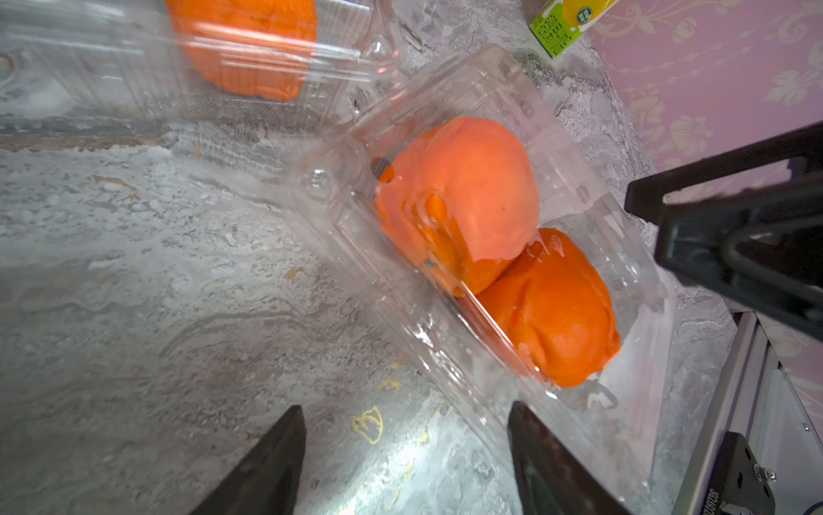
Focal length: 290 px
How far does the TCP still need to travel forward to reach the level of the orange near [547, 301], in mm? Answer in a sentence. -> Measured along the approach axis, the fingertips are short of the orange near [547, 301] by 44 mm.
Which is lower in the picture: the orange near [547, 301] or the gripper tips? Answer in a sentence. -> In the picture, the gripper tips appear lower than the orange near [547, 301].
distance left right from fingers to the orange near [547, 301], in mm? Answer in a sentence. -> The horizontal offset in the image from the tool tip to the orange near [547, 301] is 62 mm right.
